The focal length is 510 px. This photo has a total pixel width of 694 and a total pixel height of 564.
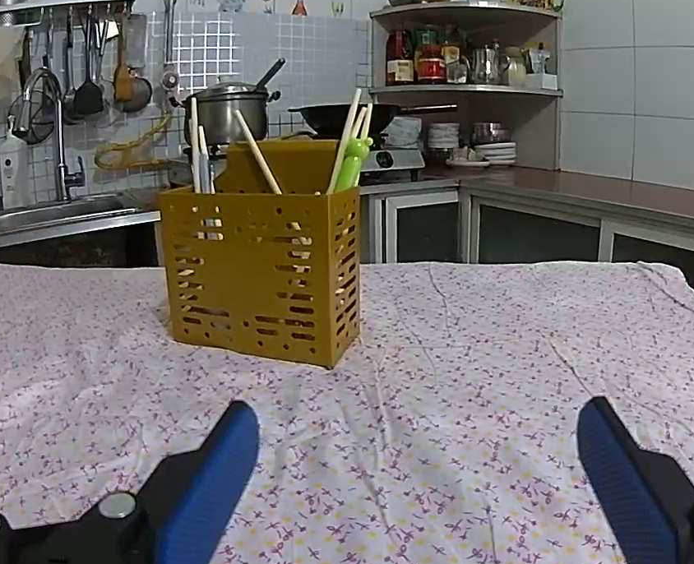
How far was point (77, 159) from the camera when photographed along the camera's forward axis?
1.384m

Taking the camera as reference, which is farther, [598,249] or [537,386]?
[598,249]

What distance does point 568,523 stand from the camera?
206 mm

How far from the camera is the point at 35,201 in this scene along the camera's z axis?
1.379 meters

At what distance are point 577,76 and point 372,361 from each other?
1.742 metres

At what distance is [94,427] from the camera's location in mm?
296

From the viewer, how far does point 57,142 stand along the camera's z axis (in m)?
1.300

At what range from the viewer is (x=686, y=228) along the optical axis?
90.3 cm

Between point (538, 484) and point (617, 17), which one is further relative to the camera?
point (617, 17)

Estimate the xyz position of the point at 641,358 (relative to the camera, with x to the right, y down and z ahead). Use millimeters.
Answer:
(231, 63, 348)

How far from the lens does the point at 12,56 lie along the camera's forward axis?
1151 millimetres

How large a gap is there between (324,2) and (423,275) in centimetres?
158.1

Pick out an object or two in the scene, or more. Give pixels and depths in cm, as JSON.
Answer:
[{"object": "yellow slotted utensil holder", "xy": [262, 278], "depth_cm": 38.4}, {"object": "corner shelf", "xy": [468, 56], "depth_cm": 182.0}, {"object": "flowered tablecloth", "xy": [455, 467], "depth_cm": 25.7}, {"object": "green-handled utensil", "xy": [350, 163], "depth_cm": 40.5}]

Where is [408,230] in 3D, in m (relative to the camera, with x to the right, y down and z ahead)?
(0.179, -0.151, 1.473)

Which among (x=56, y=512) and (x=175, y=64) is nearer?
(x=56, y=512)

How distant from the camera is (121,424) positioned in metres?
0.301

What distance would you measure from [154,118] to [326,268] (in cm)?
144.0

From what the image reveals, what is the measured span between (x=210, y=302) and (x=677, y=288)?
1.628 ft
